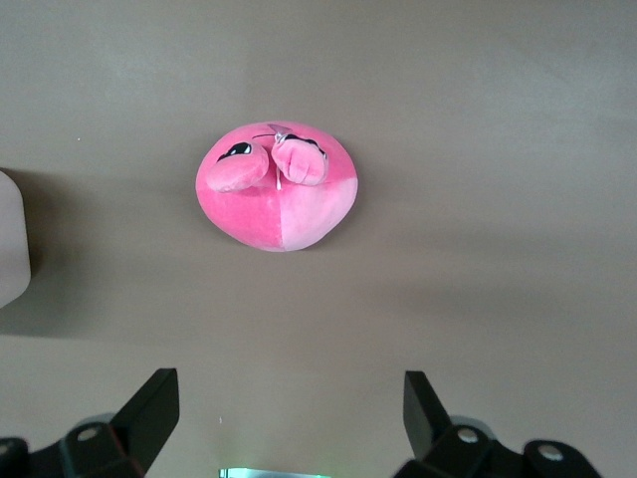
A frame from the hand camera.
Question: Quick one: depth of point x=146, y=90? Use a full sentence.
Answer: Relative to the camera, point x=146, y=90 sits at a depth of 49.9 cm.

Question: What is the depth value of point x=400, y=345? Use a full sentence.
Answer: From where the picture was taken, point x=400, y=345 is about 59.0 cm away.

Question: Could you estimate how far point x=553, y=233 is from the camera? Use a full sentence.
Answer: The camera is separated from point x=553, y=233 by 53.9 cm.

Question: Checking: how far is point x=135, y=94 from my camera right now? Use a full sentence.
Answer: Looking through the camera, point x=135, y=94 is about 50.1 cm away.

Question: I'd like to know which is nearer the camera: point x=397, y=423 or point x=491, y=157. Use a full sentence.
Answer: Comparing point x=397, y=423 and point x=491, y=157, the smaller distance from the camera belongs to point x=491, y=157.

Question: I'd like the distance from the camera to point x=435, y=395. Use a full sentence.
Answer: From the viewpoint of this photo, point x=435, y=395 is 13.7 cm away.

